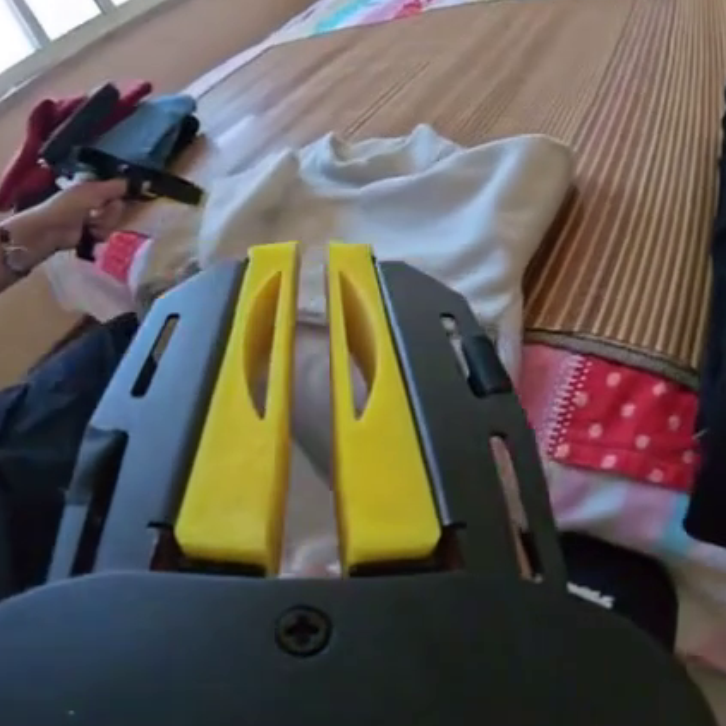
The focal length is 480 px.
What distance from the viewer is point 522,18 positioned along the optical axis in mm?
708

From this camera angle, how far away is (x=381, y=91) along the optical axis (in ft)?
2.219

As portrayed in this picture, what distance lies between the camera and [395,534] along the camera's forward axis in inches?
2.69

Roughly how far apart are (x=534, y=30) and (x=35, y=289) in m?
1.735

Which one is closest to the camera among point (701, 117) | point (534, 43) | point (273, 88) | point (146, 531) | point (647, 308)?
point (146, 531)

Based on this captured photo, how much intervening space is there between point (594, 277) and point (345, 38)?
1.010 meters

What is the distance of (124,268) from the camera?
1.973 feet

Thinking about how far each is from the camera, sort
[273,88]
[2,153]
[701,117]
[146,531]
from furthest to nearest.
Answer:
1. [2,153]
2. [273,88]
3. [701,117]
4. [146,531]

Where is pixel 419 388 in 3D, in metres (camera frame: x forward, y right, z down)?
(0.085, 0.010, 0.005)

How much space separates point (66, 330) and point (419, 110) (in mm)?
1607

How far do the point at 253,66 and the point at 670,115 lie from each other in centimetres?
112.5

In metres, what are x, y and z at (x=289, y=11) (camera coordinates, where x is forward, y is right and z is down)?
(1.854, -0.319, -1.642)

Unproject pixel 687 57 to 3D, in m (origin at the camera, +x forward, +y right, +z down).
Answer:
(0.456, 0.429, -0.354)

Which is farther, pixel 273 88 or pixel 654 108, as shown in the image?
pixel 273 88

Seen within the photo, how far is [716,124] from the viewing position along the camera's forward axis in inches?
14.52

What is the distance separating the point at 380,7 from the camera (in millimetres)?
1122

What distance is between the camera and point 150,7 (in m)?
1.455

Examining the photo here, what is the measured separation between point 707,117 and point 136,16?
1979 millimetres

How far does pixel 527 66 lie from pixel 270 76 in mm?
675

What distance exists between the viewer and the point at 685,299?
28.4cm

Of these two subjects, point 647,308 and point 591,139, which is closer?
point 647,308

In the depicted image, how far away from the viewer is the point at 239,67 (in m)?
1.186
